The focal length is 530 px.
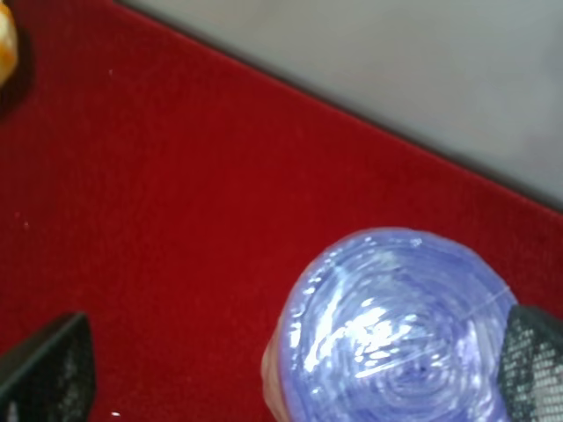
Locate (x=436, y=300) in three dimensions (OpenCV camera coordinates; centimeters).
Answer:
(3.7, 2.1, 12.9)

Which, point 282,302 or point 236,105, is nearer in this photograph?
point 282,302

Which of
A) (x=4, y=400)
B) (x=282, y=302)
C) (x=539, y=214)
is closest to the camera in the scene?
(x=4, y=400)

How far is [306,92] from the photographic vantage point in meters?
0.29

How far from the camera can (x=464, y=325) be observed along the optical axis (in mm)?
128

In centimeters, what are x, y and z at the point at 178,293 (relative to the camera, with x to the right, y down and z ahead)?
(-4.7, 3.6, 24.0)

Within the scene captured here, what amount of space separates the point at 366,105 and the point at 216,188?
0.295 ft

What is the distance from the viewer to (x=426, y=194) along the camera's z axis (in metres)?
0.27

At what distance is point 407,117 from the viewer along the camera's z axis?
0.27 m

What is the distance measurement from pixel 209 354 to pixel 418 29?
16.2 centimetres

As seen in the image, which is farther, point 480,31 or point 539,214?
point 539,214

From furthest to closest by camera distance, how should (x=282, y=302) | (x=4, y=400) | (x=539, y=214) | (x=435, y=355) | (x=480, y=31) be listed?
(x=539, y=214)
(x=282, y=302)
(x=480, y=31)
(x=435, y=355)
(x=4, y=400)

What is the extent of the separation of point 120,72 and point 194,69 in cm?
3.7

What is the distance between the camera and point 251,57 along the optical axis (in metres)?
0.29

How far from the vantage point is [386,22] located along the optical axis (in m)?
0.22

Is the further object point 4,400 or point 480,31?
point 480,31

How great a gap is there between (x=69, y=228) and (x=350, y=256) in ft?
0.52

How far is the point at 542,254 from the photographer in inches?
10.23

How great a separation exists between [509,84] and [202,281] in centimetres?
15.5

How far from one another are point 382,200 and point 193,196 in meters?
0.09

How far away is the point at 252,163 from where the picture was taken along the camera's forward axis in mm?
263

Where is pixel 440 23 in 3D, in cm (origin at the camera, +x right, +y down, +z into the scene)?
(6.1, -7.4, 21.1)

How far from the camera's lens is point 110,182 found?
0.25m
